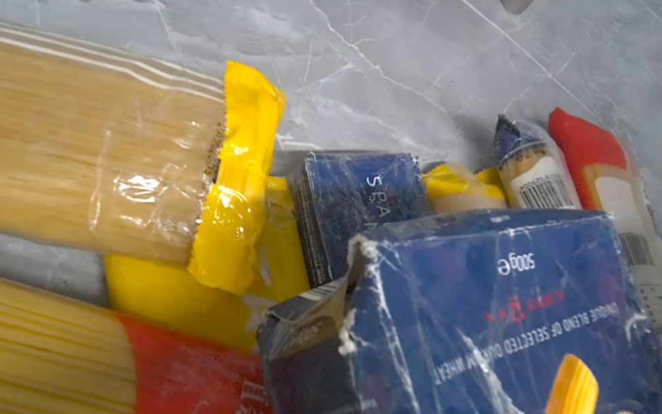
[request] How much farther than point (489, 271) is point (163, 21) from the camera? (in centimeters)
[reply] 13.6 centimetres
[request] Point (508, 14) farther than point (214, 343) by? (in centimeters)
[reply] 23.6 centimetres
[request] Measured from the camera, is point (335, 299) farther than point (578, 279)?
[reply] no
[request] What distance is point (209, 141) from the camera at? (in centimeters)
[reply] 17.5 centimetres
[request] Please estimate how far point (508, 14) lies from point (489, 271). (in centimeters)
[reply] 33.9 centimetres
